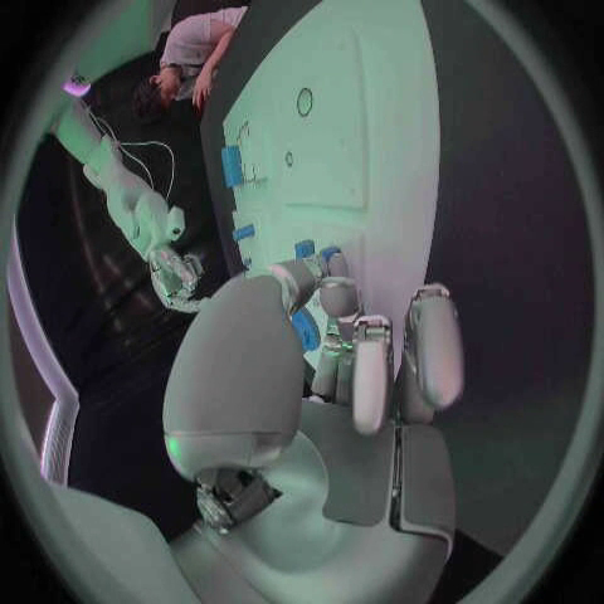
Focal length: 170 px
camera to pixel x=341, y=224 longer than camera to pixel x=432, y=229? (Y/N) Y.
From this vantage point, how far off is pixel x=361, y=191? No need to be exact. 0.11 m.
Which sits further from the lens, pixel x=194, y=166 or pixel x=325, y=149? Pixel x=194, y=166.
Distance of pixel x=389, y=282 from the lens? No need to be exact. 0.12 m.
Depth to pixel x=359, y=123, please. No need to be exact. 0.09 m.
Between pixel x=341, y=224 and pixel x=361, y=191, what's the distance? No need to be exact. 0.03 m.
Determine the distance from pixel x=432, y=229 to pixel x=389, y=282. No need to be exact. 0.05 m.
